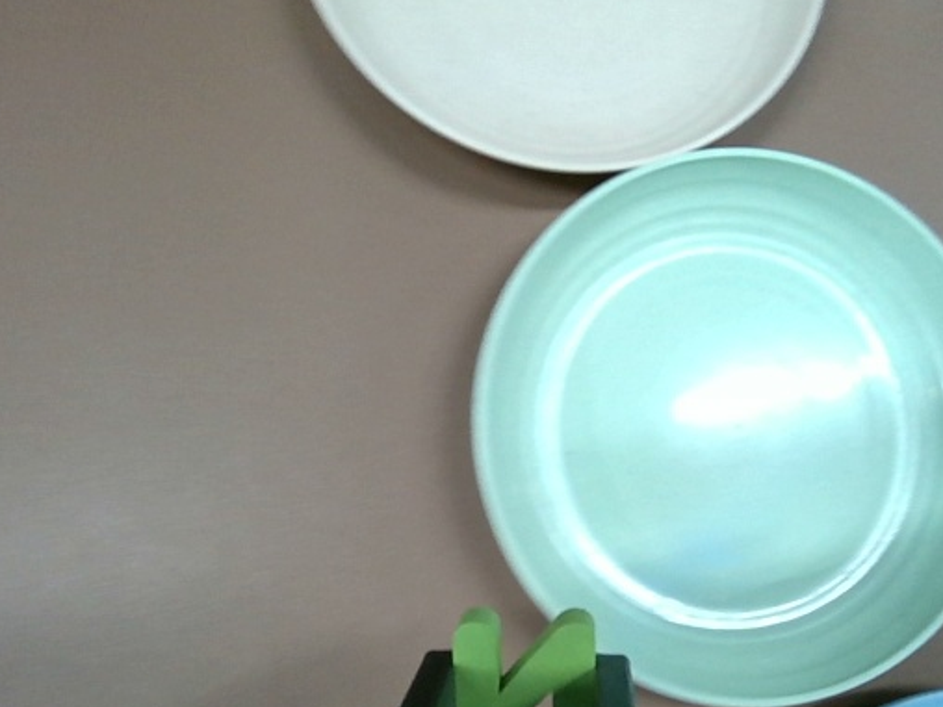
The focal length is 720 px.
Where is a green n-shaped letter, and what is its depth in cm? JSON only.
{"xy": [557, 668], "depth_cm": 14.7}
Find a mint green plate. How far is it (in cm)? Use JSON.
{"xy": [743, 407], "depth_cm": 27.5}
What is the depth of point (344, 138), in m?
0.267
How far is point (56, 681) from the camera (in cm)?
24.2
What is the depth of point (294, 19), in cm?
26.8
